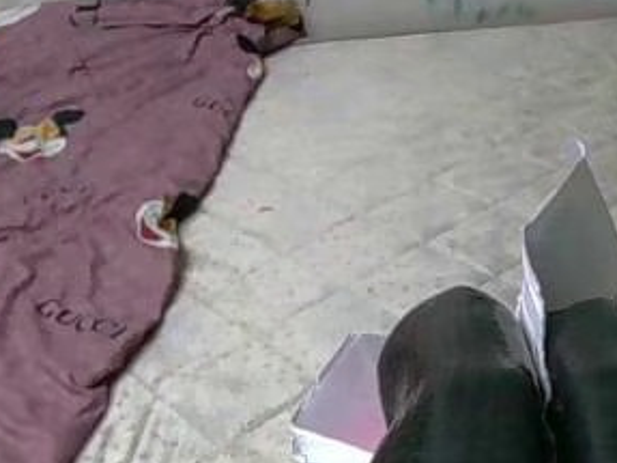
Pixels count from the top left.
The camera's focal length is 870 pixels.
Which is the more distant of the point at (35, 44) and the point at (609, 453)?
point at (35, 44)
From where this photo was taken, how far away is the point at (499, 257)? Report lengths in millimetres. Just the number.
774
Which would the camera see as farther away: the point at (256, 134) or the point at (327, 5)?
point at (327, 5)
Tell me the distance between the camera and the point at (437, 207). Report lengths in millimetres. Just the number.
866
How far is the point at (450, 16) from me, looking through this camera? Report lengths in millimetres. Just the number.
1286
